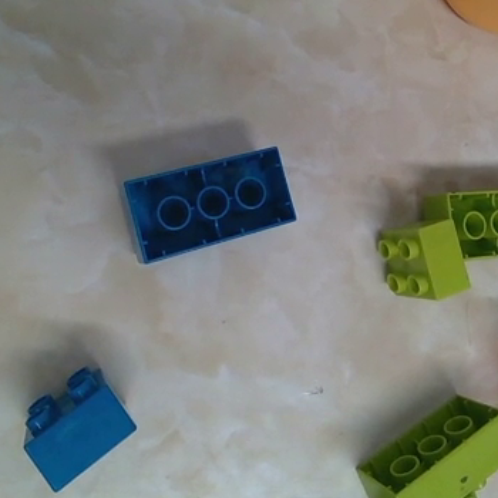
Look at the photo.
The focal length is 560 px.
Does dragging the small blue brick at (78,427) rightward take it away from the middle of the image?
no

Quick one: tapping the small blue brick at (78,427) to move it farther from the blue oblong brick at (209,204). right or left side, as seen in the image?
right

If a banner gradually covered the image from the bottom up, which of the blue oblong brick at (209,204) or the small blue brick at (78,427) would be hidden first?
the small blue brick

